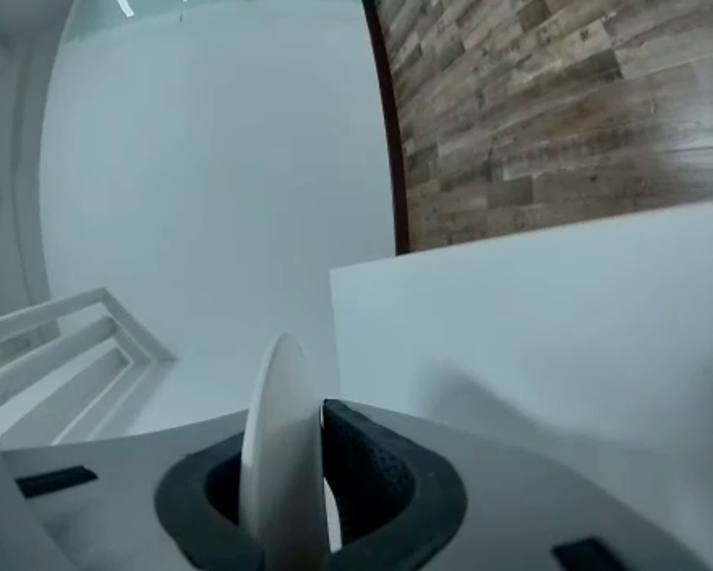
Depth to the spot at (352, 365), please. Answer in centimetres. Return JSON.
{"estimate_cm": 41.1}
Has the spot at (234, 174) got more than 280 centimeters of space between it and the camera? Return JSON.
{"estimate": false}
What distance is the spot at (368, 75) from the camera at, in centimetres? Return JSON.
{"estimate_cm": 127.7}
